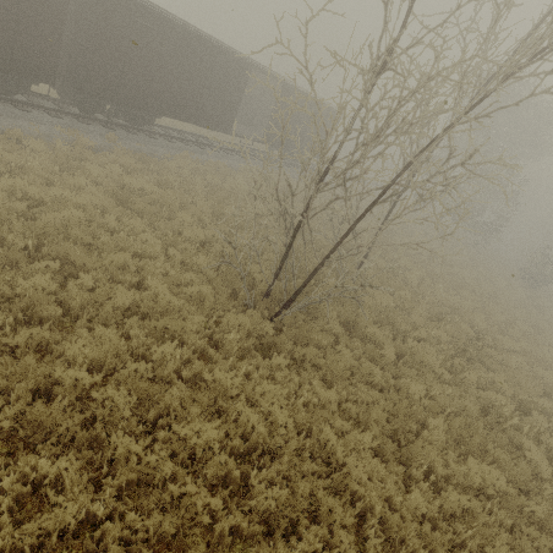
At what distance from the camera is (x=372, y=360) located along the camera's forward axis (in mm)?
9586

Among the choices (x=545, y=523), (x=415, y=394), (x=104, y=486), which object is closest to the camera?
(x=104, y=486)

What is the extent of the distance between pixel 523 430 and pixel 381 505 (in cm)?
558

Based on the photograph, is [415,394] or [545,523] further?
[415,394]

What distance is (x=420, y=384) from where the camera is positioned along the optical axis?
30.3 ft

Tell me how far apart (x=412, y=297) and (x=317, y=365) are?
7317 mm

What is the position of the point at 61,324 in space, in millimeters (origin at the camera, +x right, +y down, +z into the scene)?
(-3640, 832, 7198)

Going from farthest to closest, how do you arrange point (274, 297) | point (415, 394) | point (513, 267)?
point (513, 267), point (274, 297), point (415, 394)

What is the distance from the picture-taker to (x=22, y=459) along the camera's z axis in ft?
15.3

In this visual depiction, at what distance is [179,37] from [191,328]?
553 inches

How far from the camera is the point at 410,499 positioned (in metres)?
6.00

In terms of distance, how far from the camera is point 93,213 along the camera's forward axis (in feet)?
32.9

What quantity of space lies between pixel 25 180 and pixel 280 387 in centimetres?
782

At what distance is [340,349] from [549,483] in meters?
5.34

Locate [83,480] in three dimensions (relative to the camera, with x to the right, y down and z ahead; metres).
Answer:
(-2.13, 2.29, 4.66)

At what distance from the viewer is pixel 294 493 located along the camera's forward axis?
5479 millimetres

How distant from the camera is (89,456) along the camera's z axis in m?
4.94

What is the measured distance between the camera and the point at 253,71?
81.3 feet

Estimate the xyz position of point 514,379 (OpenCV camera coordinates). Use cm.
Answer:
(738, 319, 1135)

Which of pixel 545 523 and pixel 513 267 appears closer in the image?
pixel 545 523

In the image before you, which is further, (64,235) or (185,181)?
(185,181)

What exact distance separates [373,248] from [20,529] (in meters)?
16.7

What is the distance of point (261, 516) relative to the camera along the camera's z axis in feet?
17.6
